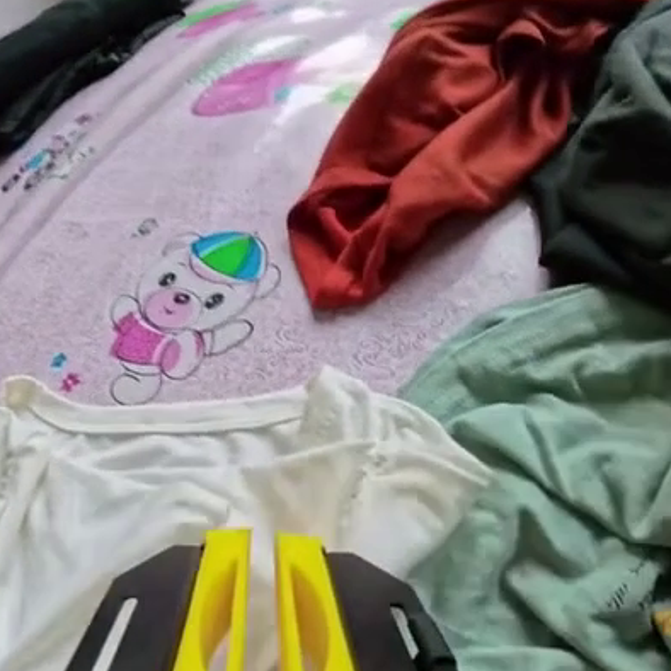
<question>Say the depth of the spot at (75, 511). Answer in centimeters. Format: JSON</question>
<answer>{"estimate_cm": 22.7}</answer>
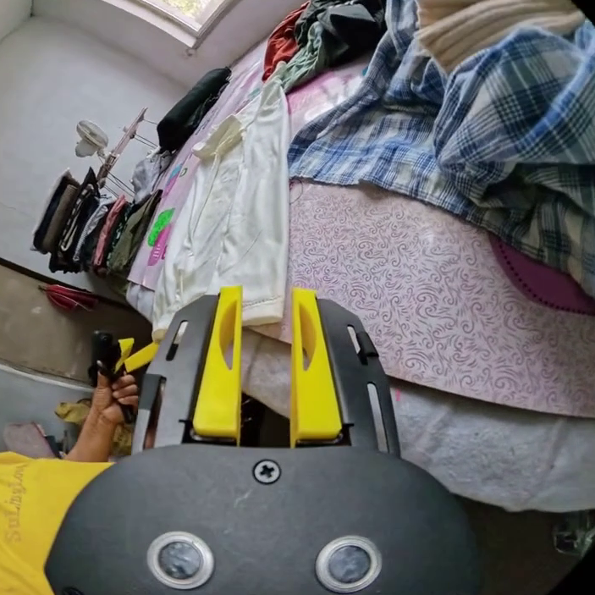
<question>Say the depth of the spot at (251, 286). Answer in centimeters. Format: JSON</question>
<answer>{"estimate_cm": 23.3}</answer>
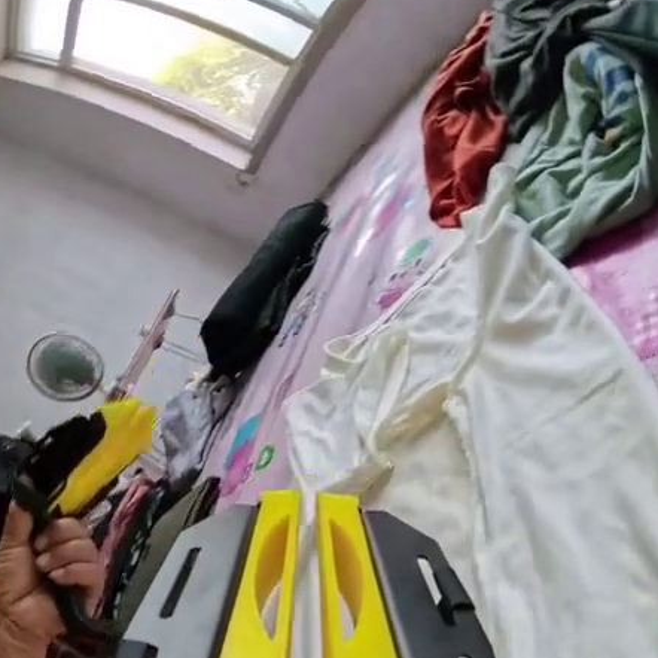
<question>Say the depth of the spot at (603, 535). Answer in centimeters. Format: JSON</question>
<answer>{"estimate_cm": 14.1}</answer>
